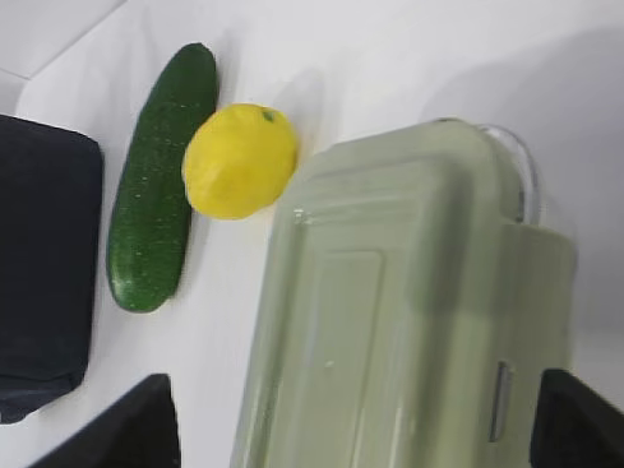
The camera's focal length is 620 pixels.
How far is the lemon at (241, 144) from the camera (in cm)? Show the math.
Physical size ≈ 5.5 cm
Opposite edges: (241, 103), (241, 218)
Size in pixels = 218 − 103 = 115 px
Distance = focal length × physical size ÷ size in pixels = 620 × 5.5 ÷ 115 = 29.7 cm
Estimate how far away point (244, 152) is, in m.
0.288
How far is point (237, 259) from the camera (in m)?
0.342
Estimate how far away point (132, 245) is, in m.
0.366
